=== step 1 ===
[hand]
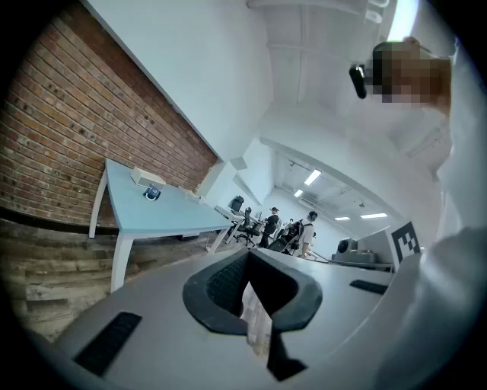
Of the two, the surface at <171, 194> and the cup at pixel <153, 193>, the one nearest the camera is the cup at pixel <153, 193>.
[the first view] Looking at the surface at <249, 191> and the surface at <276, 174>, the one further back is the surface at <276, 174>.
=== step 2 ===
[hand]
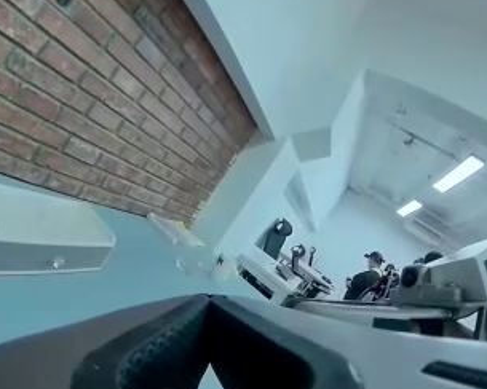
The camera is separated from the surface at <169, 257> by 0.74 m.
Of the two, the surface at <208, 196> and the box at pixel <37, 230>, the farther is the surface at <208, 196>.
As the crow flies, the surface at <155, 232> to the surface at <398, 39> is 1.77 m.
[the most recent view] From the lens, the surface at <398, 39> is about 1.26 m away.
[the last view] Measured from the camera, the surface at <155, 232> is 0.86 m away.
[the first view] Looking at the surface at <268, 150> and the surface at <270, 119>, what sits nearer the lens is the surface at <270, 119>.
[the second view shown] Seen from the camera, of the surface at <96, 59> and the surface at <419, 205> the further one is the surface at <419, 205>.
